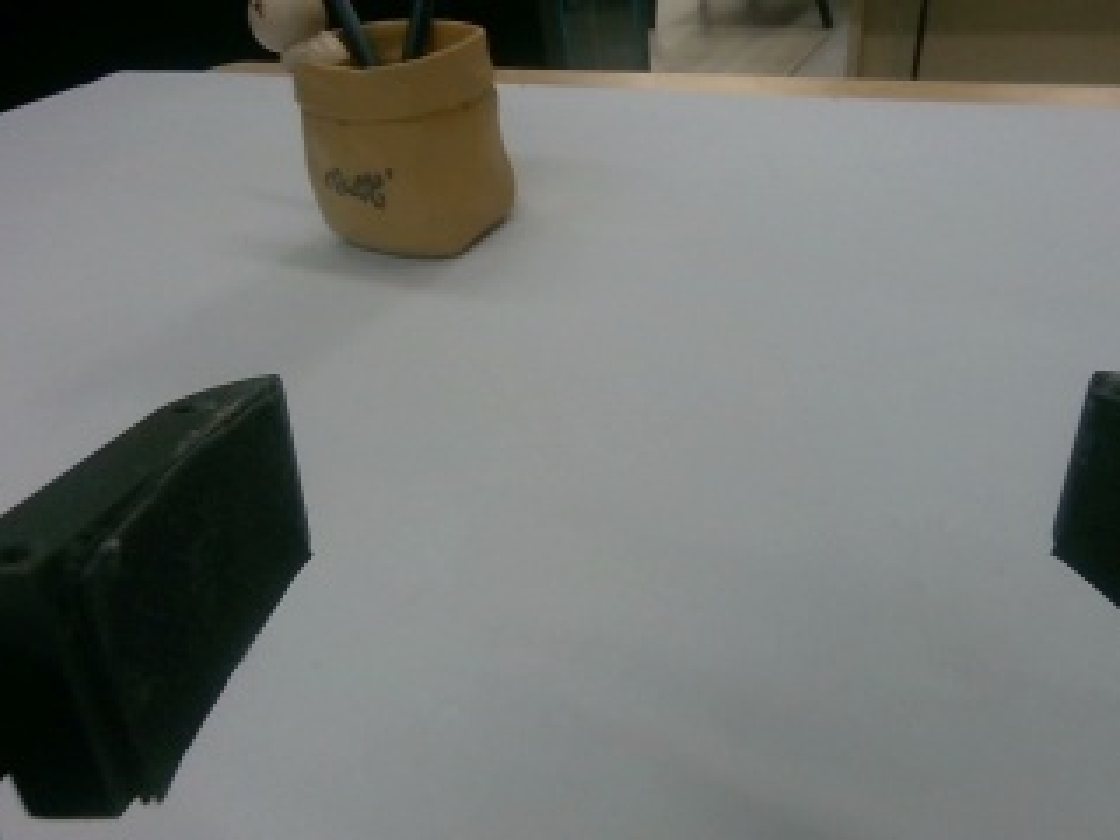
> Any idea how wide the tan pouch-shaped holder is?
About 3.1 in
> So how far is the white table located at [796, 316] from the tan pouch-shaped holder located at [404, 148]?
About 6.3 in
